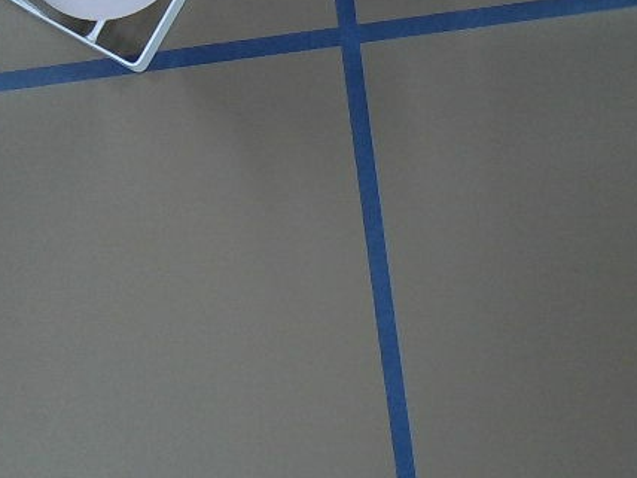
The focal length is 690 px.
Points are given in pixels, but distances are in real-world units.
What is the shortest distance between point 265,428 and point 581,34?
0.27 m

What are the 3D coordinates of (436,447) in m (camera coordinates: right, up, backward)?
(0.062, -0.110, -0.370)

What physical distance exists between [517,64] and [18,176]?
0.27 meters

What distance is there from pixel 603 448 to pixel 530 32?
0.731 feet

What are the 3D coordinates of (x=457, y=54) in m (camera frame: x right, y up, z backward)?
(0.073, 0.097, -0.367)

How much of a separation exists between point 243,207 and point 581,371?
0.20 meters

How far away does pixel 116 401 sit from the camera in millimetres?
365

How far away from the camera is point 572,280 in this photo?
370 millimetres

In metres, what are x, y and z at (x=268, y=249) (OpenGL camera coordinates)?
(-0.026, -0.006, -0.366)

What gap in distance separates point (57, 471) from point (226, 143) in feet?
0.65

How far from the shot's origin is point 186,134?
1.194 ft

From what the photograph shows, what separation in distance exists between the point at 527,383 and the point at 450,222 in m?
0.09

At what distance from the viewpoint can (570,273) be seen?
37.0 cm

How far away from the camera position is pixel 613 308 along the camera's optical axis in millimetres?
371

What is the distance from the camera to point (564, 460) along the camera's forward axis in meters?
0.37

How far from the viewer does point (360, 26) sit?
0.36 metres

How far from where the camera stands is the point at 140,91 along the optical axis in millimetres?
363

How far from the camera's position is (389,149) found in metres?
0.37
